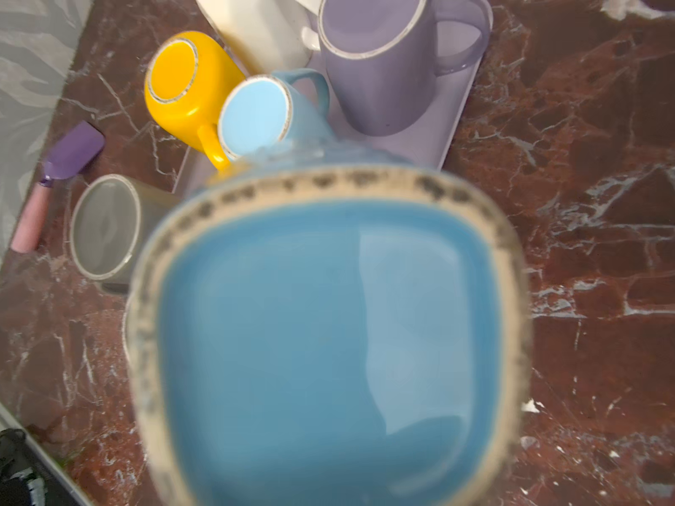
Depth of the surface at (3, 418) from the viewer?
38.2 cm
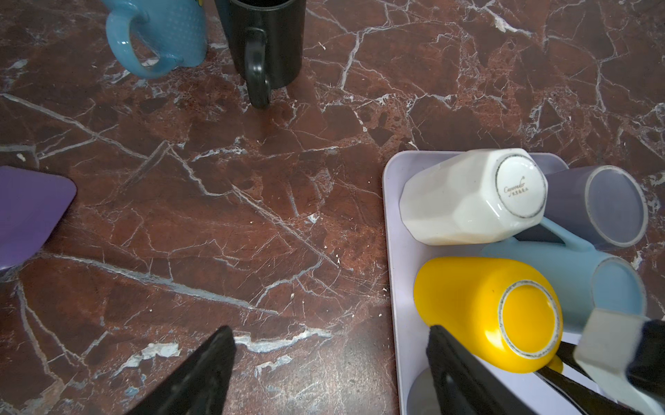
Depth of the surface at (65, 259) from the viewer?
21.4 cm
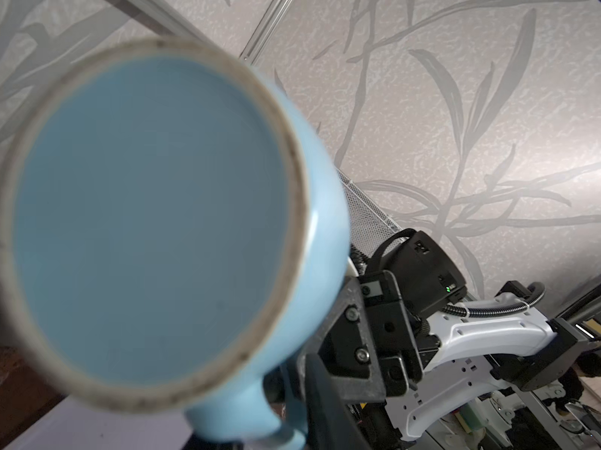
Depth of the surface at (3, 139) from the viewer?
34.2 cm
